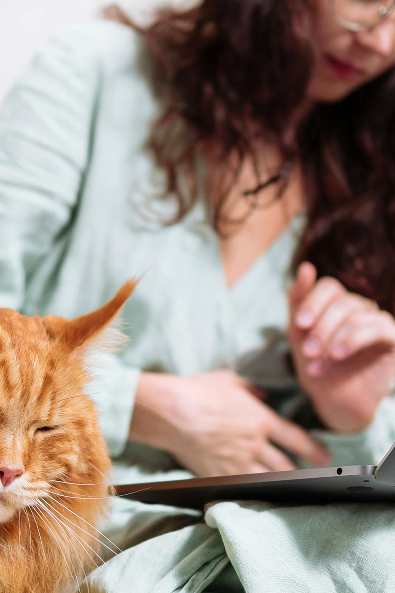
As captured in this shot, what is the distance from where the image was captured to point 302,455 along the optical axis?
4.47 ft

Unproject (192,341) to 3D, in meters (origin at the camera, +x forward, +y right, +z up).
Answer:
(1.38, -0.01, -0.07)

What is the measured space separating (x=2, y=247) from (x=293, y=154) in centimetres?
56

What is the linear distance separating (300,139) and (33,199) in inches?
22.2

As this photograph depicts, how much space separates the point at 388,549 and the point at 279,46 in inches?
35.4

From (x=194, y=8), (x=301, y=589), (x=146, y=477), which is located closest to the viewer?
(x=301, y=589)

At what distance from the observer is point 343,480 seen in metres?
0.75

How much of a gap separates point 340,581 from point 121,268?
25.8 inches

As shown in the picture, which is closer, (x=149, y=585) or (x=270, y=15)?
(x=149, y=585)

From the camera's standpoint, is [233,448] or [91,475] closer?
[91,475]

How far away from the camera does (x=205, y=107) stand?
1.44 m

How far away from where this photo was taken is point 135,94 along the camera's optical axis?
1420 millimetres

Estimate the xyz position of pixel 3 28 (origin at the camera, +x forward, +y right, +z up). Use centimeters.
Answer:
(204, -44, 61)

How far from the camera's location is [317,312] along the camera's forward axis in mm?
1275

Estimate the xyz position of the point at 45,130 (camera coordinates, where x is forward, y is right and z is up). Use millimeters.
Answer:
(1317, -222, 243)

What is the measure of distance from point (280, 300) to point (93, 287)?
310 mm

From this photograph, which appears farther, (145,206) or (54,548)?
(145,206)

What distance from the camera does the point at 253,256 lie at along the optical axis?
1485 mm

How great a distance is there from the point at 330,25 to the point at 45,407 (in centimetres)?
92

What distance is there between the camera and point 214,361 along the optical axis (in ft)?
4.60

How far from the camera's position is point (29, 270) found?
1.37 m

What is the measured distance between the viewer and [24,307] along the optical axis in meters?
1.35

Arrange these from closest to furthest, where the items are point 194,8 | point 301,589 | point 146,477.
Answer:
point 301,589
point 146,477
point 194,8
